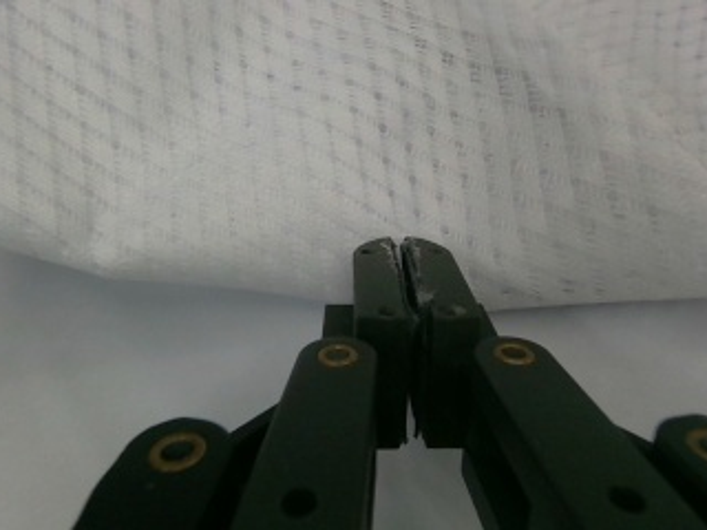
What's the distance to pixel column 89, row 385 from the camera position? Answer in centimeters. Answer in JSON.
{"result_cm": 12.0}
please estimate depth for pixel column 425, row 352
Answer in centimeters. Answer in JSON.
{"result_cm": 7.6}
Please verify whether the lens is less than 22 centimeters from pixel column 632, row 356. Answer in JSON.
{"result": true}
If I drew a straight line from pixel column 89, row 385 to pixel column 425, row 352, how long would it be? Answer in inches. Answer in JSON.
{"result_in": 3.5}
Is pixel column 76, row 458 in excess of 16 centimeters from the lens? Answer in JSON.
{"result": false}
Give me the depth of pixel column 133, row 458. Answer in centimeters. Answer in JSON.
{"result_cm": 5.6}
